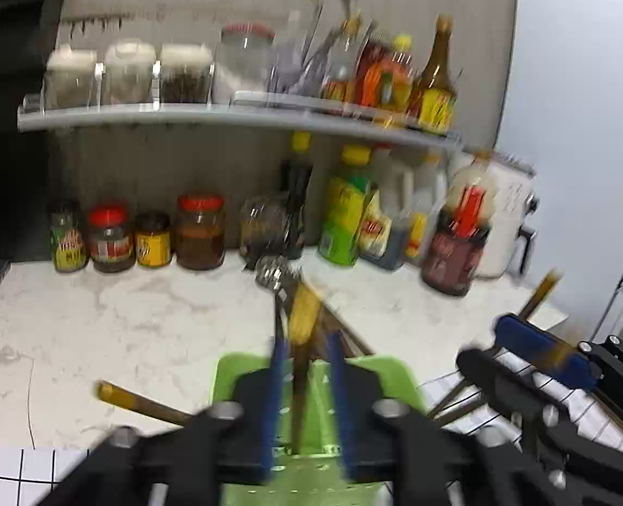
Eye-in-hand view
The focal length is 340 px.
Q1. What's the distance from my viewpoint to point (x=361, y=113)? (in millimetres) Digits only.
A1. 544

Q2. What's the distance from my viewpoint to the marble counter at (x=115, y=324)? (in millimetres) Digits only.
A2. 412

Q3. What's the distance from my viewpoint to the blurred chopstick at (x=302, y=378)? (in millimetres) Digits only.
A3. 123

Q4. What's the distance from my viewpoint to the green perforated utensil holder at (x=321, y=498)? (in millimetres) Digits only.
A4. 203

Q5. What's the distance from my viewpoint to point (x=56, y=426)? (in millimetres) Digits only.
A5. 240

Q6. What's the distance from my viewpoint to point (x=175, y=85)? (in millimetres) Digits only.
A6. 426

